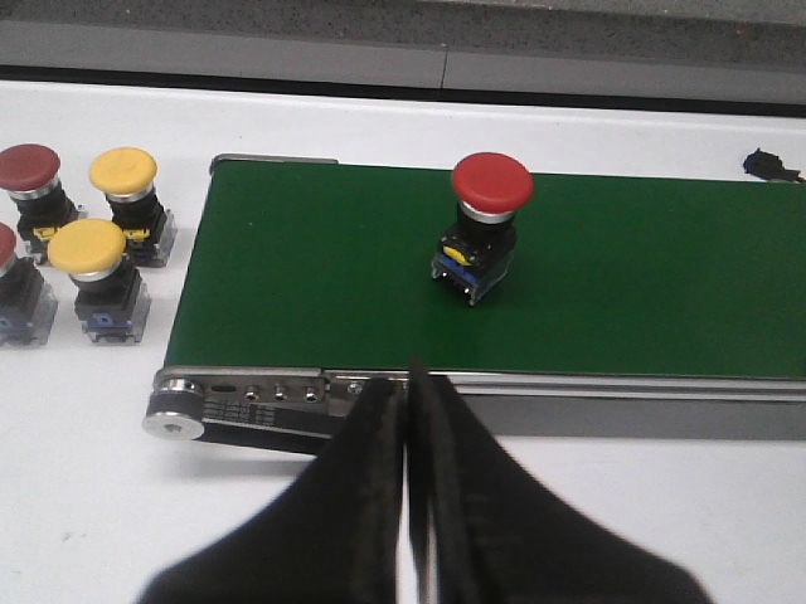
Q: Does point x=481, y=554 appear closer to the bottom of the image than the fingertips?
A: Yes.
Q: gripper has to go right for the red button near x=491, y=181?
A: Yes.
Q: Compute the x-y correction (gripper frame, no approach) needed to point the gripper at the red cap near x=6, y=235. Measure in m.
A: Left 0.211 m and down 0.027 m.
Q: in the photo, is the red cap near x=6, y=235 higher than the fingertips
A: Yes.
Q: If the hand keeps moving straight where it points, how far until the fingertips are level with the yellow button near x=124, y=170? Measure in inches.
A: Approx. 11.0 in.
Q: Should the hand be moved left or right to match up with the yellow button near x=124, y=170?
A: Left.
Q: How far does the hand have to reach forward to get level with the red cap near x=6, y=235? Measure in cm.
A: Approx. 23.1 cm.
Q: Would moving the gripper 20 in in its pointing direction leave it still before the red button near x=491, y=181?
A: No.
